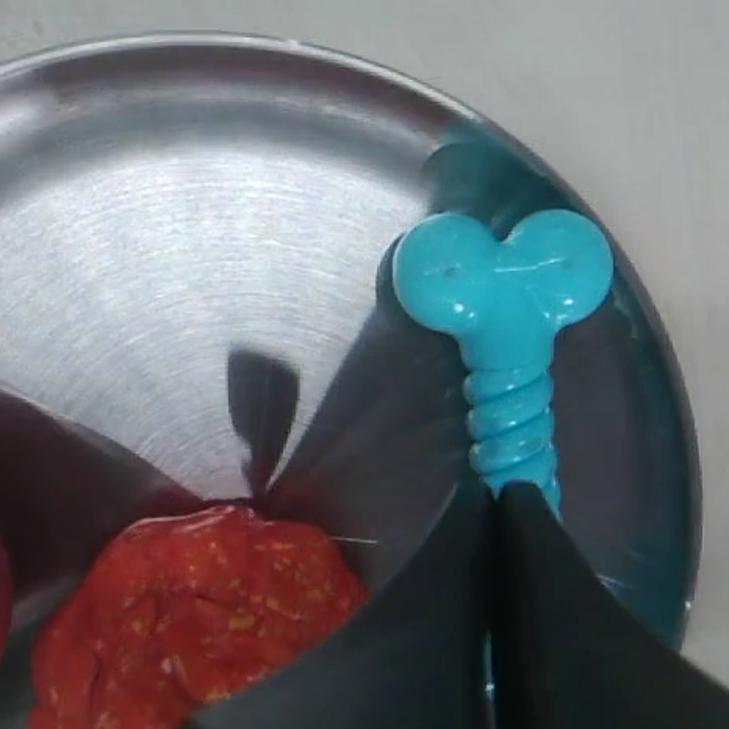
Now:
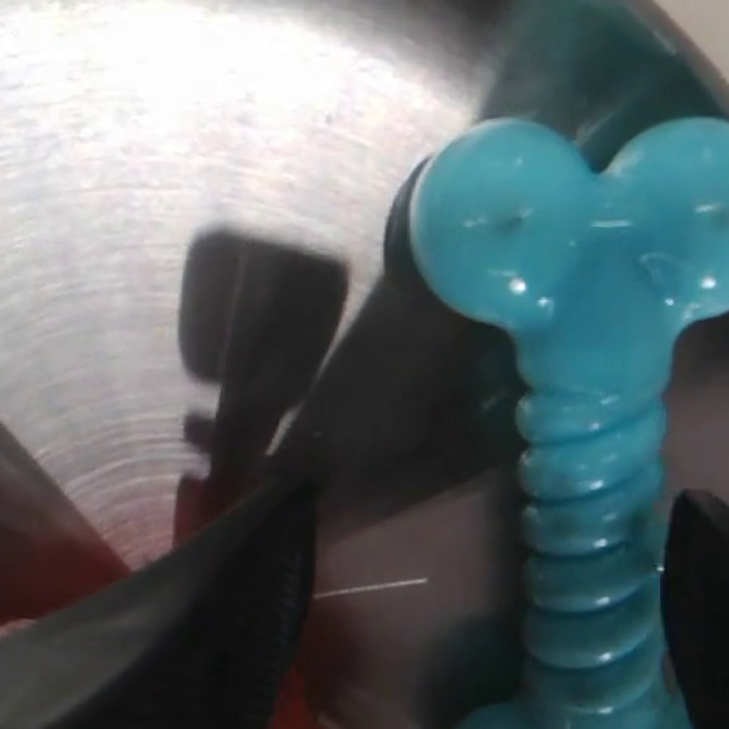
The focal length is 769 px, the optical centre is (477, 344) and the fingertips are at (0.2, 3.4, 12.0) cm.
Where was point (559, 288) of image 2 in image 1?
[481, 307]
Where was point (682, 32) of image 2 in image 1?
[548, 165]
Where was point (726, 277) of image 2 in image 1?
[578, 298]
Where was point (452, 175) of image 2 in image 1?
[415, 245]
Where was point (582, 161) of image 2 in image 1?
[492, 236]
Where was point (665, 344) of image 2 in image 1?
[547, 339]
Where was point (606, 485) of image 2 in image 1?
[517, 423]
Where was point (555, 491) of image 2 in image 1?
[488, 430]
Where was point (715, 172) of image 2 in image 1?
[566, 239]
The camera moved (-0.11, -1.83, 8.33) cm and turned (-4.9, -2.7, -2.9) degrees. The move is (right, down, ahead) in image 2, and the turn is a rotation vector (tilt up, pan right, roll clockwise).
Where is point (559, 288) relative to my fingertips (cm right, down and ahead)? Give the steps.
Match in image 1: (481, 307)
Lens distortion: small
Corrected for the turn = (481, 307) rotated by (4.9, 2.7, 2.9) degrees = (521, 242)
Disparity in y = 242 − 288 = -46 px
Pixels from centre = 242 − 344 = -102 px
Depth = (focal length × move down − pixels from centre × move ahead) / disparity = (769 × (-1.83) − (-102) × 8.33) / (-46) = (-1407.27 − (-849.66)) / (-46) = -557.61 / (-46) = 12.1 cm
Right of the camera = (x − centre x) × depth / focal length = (559 − 477) × 12.1 / 769 = 1.3 cm
Down from the camera = (y − centre y) × depth / focal length = (288 − 344) × 12.1 / 769 = -0.9 cm
From the fingertips = (right, down, depth) − fingertips = (1.3, -0.9, 12.1) − (0.2, 3.4, 12.0) = (1.1, -4.3, 0.1) cm
If I closed now, would that point be between the fingertips? no
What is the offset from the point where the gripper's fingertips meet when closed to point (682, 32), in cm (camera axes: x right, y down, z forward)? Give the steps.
Match in image 1: (548, 165)
Lens distortion: small
Corrected for the turn = (548, 165) rotated by (4.9, 2.7, 2.9) degrees = (598, 98)
Disparity in x = 598 − 682 = -84 px
Pixels from centre = 598 − 477 = 121 px
Depth = (focal length × move right − pixels from centre × move ahead) / disparity = (769 × (-0.11) − 121 × 8.33) / (-84) = (-84.59 − 1007.93) / (-84) = -1092.52 / (-84) = 13.0 cm
Right of the camera = (x − centre x) × depth / focal length = (682 − 477) × 13.0 / 769 = 3.5 cm
Down from the camera = (y − centre y) × depth / focal length = (32 − 344) × 13.0 / 769 = -5.3 cm
From the fingertips = (right, down, depth) − fingertips = (3.5, -5.3, 13.0) − (0.2, 3.4, 12.0) = (3.3, -8.7, 1.0) cm
If I closed now, would that point be between the fingertips? no
